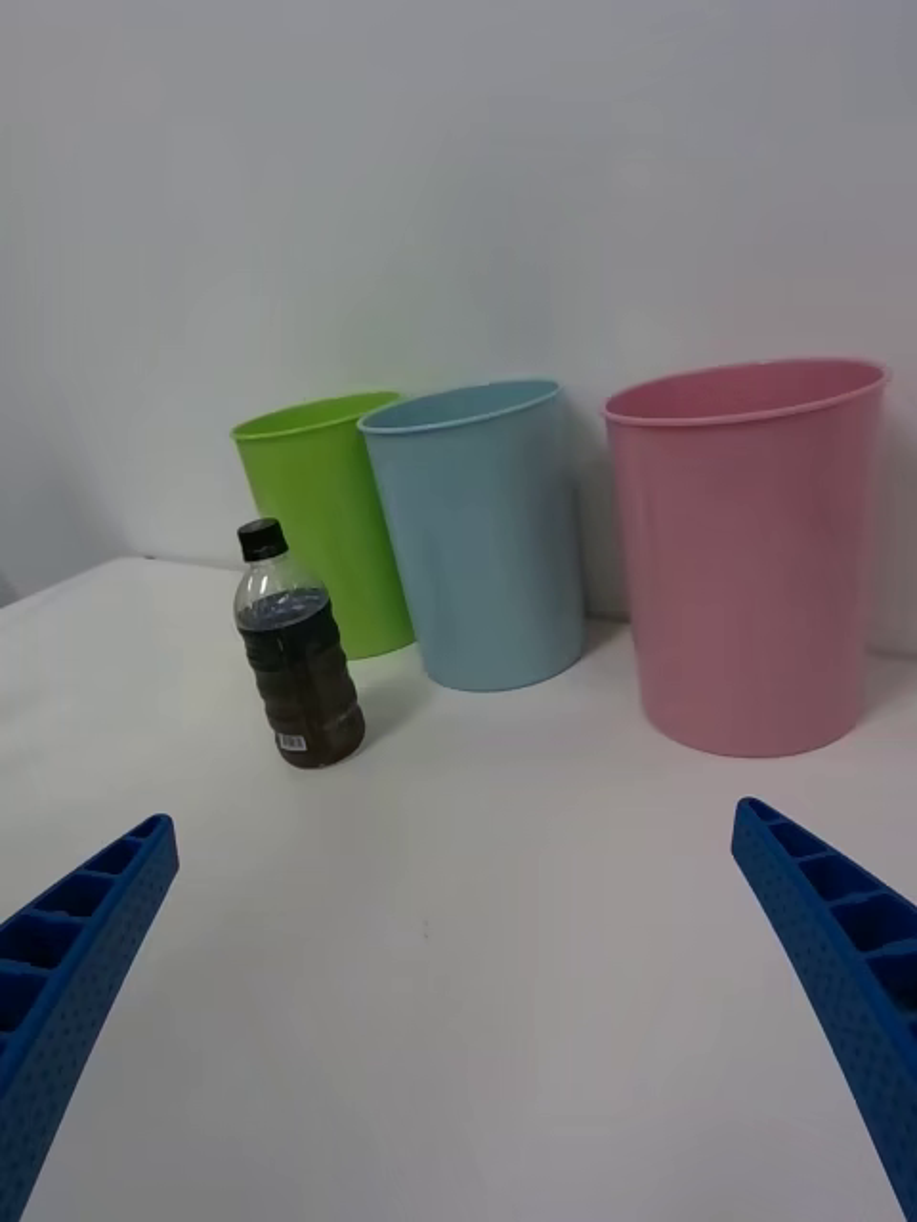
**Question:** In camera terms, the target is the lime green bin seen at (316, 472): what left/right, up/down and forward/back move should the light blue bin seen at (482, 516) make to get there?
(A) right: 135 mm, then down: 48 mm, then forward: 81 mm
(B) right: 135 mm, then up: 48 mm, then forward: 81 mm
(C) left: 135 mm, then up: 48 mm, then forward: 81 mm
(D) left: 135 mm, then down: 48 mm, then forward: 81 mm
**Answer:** C

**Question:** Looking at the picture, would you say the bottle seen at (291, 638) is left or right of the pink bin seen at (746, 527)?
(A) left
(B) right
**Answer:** A

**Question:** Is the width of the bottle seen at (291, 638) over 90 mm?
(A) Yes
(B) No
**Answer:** B

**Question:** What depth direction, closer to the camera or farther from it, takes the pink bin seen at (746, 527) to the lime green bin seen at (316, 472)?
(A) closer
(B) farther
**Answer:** B

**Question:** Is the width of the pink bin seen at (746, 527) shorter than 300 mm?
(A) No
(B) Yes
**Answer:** B

